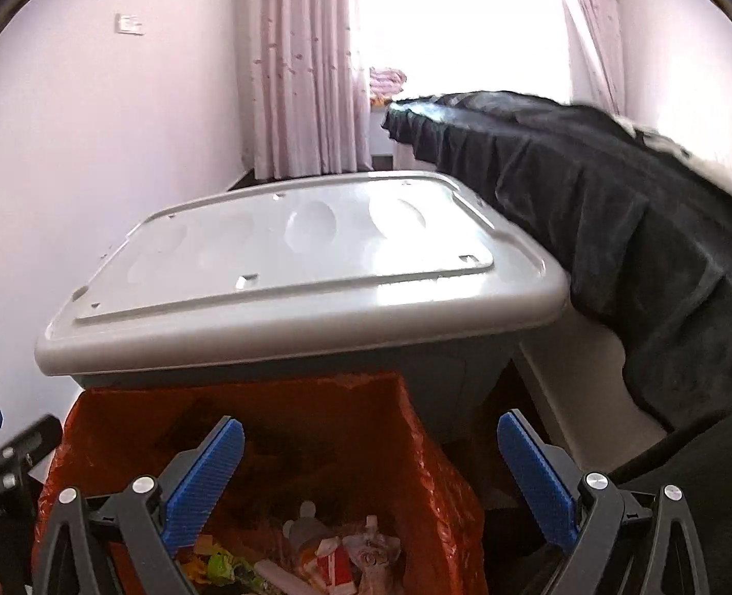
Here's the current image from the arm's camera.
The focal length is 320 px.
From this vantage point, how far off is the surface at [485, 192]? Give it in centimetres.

52.5 centimetres.

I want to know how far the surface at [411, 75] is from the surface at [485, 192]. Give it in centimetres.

208.2 centimetres.

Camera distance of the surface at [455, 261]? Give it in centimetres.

31.8 centimetres.

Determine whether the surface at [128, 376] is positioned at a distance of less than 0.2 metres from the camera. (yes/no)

No.

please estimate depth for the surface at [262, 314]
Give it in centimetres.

24.9 centimetres.

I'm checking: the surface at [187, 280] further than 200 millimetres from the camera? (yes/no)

Yes.

